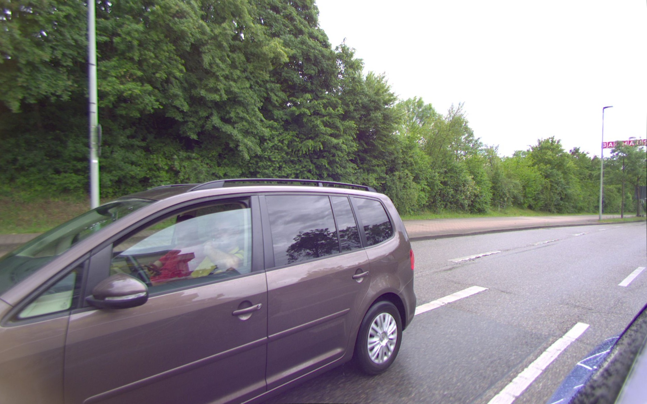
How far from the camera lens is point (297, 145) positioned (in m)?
17.5

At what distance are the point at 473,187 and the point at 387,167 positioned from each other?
10.3 metres

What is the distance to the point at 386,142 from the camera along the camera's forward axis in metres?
21.8

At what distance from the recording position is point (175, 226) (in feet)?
6.27

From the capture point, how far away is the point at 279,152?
17.0m

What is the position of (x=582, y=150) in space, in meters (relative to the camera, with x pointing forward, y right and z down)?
(60.03, 47.25, -8.25)

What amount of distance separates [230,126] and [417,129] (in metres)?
17.8

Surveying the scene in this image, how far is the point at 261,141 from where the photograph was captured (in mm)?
16751

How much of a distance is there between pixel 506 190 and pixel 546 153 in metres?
13.2

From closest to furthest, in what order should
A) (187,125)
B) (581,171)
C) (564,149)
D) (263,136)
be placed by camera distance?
1. (187,125)
2. (263,136)
3. (564,149)
4. (581,171)

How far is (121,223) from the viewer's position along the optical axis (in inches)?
113

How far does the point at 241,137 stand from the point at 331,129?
492 centimetres

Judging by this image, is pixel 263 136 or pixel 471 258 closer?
pixel 471 258

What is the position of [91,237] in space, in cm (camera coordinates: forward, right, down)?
(280, -191, 31)

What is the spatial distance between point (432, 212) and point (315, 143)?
13.1 meters

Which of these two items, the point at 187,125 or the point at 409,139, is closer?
the point at 187,125

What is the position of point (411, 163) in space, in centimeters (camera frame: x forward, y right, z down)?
(2393, 663, -241)

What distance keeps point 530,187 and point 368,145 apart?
2715 cm

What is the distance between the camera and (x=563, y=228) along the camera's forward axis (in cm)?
1950

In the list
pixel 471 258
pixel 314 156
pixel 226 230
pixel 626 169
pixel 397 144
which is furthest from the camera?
pixel 626 169

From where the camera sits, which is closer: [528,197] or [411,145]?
[411,145]

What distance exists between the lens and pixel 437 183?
82.6ft

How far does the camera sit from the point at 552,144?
1668 inches
